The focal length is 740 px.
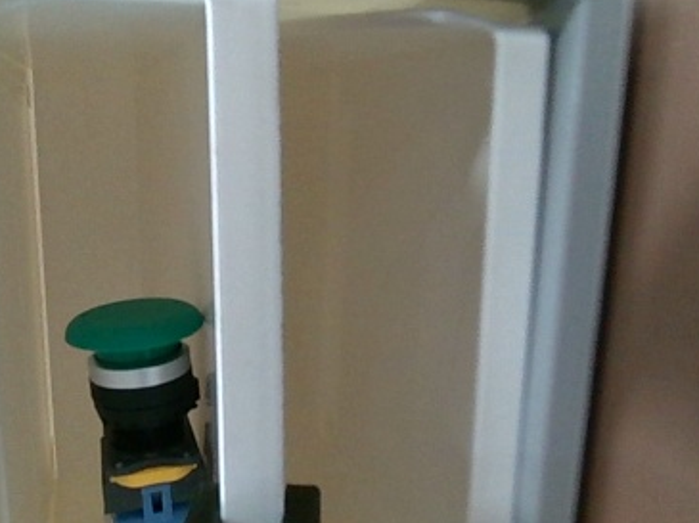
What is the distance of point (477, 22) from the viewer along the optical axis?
0.161 m

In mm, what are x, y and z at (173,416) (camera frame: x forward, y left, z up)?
(190, 46, -40)

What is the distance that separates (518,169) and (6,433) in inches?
6.65

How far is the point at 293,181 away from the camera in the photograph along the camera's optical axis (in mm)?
311

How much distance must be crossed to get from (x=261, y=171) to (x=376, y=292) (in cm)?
13.9

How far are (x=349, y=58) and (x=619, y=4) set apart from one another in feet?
0.389

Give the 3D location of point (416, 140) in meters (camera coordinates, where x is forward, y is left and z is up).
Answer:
(0.222, -0.019, 0.036)

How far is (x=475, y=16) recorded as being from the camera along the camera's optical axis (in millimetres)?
165

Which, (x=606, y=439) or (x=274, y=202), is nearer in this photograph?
(x=274, y=202)

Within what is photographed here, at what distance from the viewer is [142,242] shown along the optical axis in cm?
35.1

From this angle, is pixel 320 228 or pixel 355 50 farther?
pixel 320 228

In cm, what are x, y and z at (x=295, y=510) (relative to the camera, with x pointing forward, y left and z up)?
(14.5, 1.1, -4.9)

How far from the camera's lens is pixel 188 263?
0.344 metres

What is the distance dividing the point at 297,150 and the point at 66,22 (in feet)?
0.460

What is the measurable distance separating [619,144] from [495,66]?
0.119 ft

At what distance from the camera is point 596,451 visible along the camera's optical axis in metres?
0.185

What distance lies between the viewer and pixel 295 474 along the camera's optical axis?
1.100 ft

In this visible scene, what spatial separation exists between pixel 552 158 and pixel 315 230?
150 millimetres

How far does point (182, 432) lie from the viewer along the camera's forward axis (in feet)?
0.632

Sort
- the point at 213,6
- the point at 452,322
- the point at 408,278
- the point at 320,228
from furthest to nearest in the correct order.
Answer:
the point at 320,228, the point at 408,278, the point at 452,322, the point at 213,6

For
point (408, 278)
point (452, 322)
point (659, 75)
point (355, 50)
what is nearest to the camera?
point (659, 75)

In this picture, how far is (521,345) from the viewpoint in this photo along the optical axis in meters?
0.178
